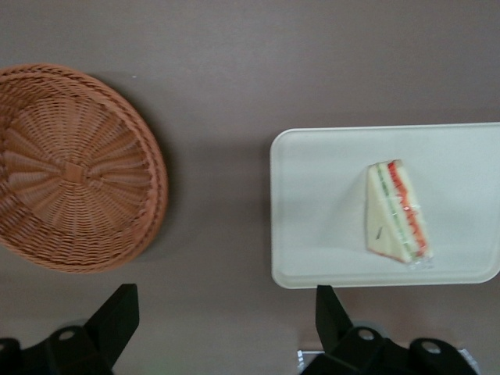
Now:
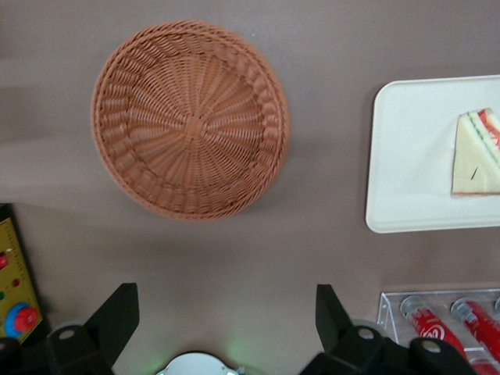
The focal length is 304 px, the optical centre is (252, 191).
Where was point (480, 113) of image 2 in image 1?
[389, 165]
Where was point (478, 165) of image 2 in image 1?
[382, 224]
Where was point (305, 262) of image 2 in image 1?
[212, 315]
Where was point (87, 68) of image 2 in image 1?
out of view
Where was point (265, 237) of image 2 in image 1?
[166, 288]
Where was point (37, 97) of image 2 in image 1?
out of view
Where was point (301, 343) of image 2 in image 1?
out of view
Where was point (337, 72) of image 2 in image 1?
[229, 117]
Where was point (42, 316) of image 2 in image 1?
out of view
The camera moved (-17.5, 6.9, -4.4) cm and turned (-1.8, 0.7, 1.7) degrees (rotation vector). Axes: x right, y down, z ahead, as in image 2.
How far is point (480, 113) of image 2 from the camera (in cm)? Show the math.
Match in image 1: (389, 165)
Lens distortion: small
Without the rotation = (389, 165) rotated by (1.8, -0.7, -1.7) degrees = (384, 152)
Disparity in x = 384 - 480 = -96 px
Pixels from centre = 384 - 252 = 132 px
Depth = (focal length * move right - pixels from centre * move ahead) / disparity = (304 * (-17.5) - 132 * (-4.4)) / (-96) = (-5320 - (-580.8)) / (-96) = -4739.2 / (-96) = 49.4 cm
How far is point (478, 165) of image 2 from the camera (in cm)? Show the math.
Match in image 1: (382, 224)
Lens distortion: small
Without the rotation = (382, 224) rotated by (1.8, -0.7, -1.7) degrees = (378, 210)
Disparity in x = 378 - 478 = -100 px
Pixels from centre = 378 - 252 = 126 px
Depth = (focal length * move right - pixels from centre * move ahead) / disparity = (304 * (-17.5) - 126 * (-4.4)) / (-100) = (-5320 - (-554.4)) / (-100) = -4765.6 / (-100) = 47.7 cm
